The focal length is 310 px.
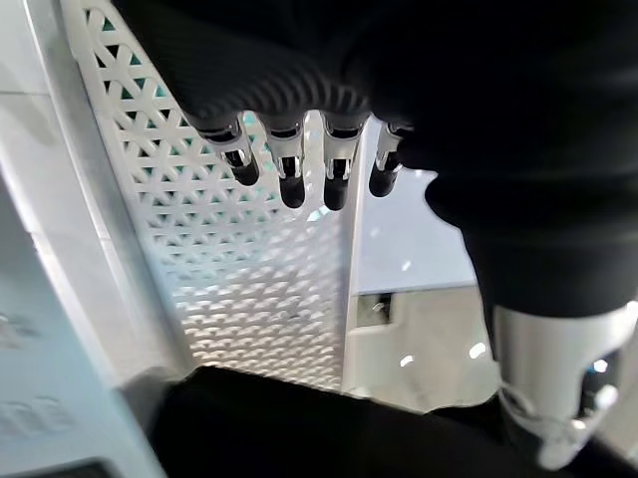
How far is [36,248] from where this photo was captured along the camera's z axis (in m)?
0.13

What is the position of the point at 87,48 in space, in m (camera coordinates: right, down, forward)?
(-0.118, -0.104, 0.154)

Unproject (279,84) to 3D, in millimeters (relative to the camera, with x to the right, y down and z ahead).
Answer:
(-11, -42, 75)

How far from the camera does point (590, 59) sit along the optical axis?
4.1cm

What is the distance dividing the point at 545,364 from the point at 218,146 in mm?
147

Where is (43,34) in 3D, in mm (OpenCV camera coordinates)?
(-125, -100, 136)

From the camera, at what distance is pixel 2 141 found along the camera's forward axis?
0.12m

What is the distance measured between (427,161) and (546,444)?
9.1 cm

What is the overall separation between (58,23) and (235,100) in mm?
133

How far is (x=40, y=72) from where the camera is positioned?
0.14 m

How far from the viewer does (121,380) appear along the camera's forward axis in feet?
0.61

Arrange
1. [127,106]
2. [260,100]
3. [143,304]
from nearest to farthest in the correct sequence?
[260,100], [127,106], [143,304]

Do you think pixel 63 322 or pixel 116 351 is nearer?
pixel 63 322

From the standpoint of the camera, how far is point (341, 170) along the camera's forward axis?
16.3 centimetres

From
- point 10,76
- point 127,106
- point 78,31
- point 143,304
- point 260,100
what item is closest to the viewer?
point 260,100

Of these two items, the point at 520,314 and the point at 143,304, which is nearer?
the point at 520,314

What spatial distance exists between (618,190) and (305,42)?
0.06 meters

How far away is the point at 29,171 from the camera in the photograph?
5.17 inches

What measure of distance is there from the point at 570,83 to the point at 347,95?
4.7 cm

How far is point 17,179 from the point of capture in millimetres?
125

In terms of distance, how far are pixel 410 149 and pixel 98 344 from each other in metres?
0.19

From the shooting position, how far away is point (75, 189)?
0.18m

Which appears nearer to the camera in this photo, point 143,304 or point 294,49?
point 294,49
